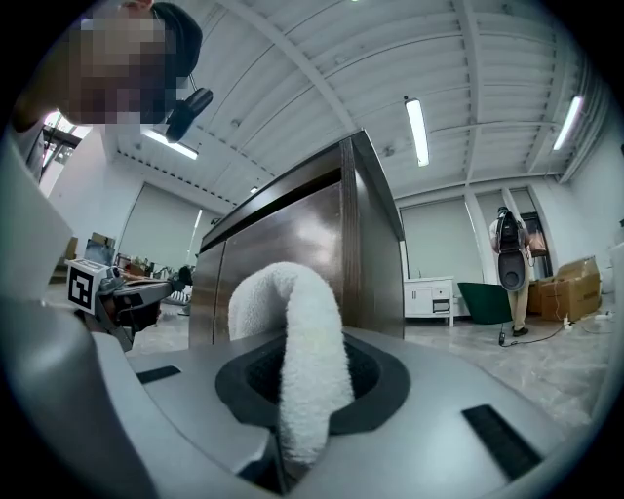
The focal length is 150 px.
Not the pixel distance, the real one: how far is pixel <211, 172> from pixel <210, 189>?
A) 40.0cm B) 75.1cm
B) 75.1cm
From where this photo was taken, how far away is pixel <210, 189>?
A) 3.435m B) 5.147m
A) 3.435m
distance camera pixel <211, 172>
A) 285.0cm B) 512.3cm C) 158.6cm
A) 285.0cm
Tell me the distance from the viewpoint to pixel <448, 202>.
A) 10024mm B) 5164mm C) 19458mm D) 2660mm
D) 2660mm
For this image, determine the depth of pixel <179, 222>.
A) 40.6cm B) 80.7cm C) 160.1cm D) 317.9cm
D) 317.9cm
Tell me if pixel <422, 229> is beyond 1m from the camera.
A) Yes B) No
A) Yes
